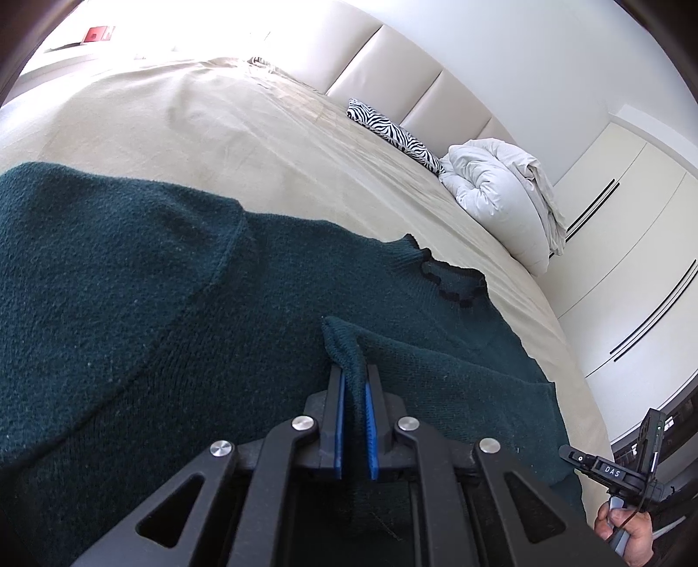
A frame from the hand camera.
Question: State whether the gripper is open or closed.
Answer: Nearly closed, pinching fabric

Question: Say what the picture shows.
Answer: A gripper pinches a fold of a dark green garment lying on a beige bed, with a second hand-held gripper visible at the right.

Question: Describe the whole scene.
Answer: A dark teal-green knit garment with a dark-trimmed neckline is spread on a bed with a beige sheet, and a black gripper is pinching a fold of it. Behind it are a padded cream headboard, a zebra-print cushion and a bundled white duvet, with white cabinets with long black handles to the right. At the lower right, a hand holds another black gripper device.

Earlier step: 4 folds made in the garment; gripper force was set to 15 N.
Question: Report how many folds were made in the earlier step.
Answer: 4 folds

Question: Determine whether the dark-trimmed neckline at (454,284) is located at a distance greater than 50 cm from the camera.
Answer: No

